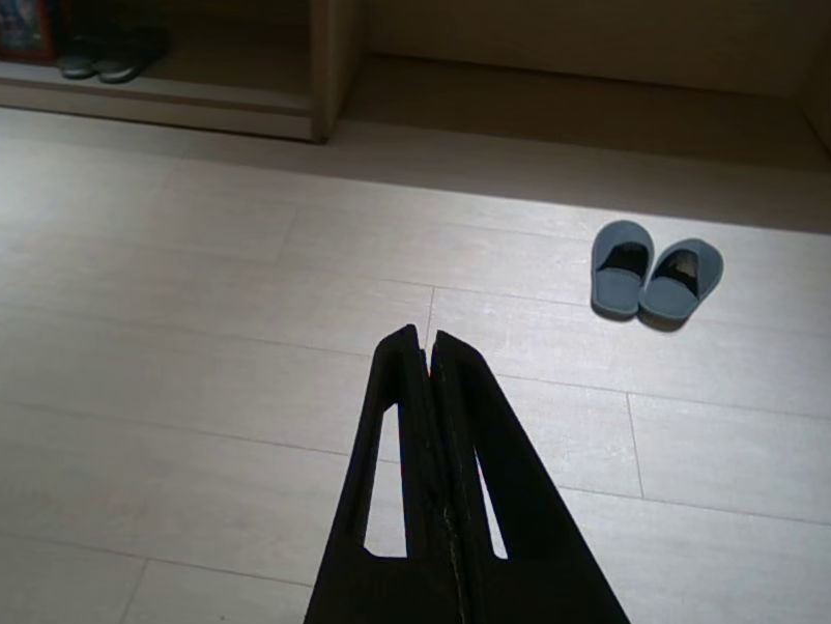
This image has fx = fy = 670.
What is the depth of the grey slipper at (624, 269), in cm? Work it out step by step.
Physical size ≈ 9.6 cm
Opposite edges: (591, 269), (647, 270)
Size in pixels = √((647 − 591)² + (270 − 269)²) = 56 px
Distance = focal length × physical size ÷ size in pixels = 670 × 9.6 ÷ 56 = 114.9 cm
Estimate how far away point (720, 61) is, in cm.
171.0
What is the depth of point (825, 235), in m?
1.324
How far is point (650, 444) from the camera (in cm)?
94.3
